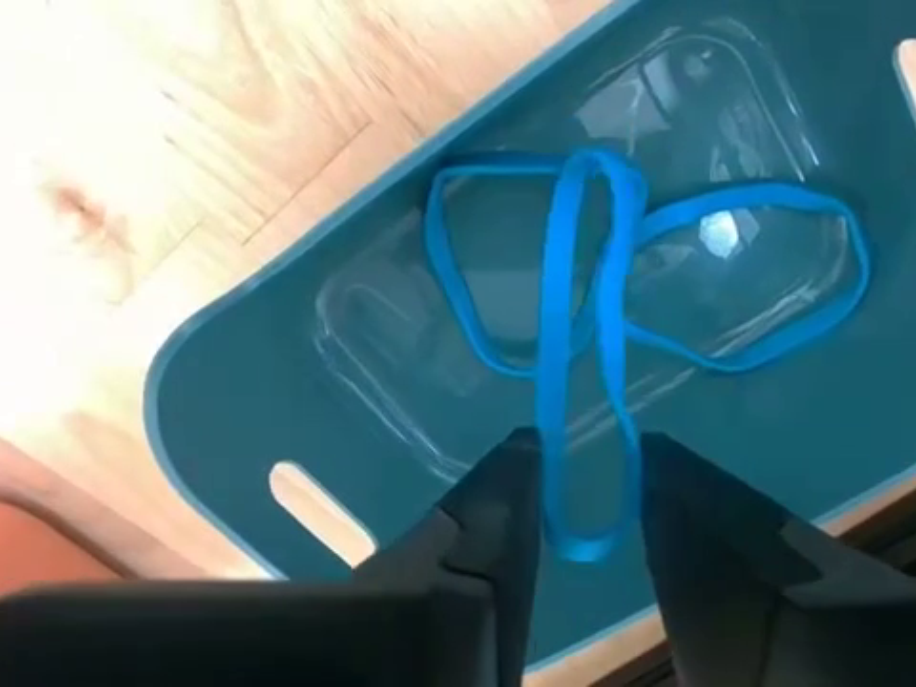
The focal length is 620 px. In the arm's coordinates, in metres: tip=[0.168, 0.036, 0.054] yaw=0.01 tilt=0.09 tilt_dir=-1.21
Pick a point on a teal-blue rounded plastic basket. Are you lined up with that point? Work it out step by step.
Teal-blue rounded plastic basket: at (228, 363)
Where the gripper would land: (572, 323)
Gap right in the picture ≈ -0.071 m
Gap up in the picture ≈ 0.009 m, ignoring height (the point only appears below the landing spot because of the viewpoint)
Picture right, in the arm's axes = (cos(yaw), sin(yaw)) = (cos(0.01), sin(0.01)) = (1.000, 0.010)
Picture up, in the arm's axes = (-sin(yaw), cos(yaw)) = (-0.010, 1.000)
Move = gap right × picture right + gap up × picture up = -0.071 × (1.000, 0.010) + 0.009 × (-0.010, 1.000) = (-0.071, 0.008) m
New position = tip + move = (0.168, 0.036) + (-0.071, 0.008) = (0.097, 0.044) m
Length of the move = √((-0.071)² + 0.008²) = 0.071 m
Lined up (within 0.02 m)? 0.071 ≥ 0.02, so no
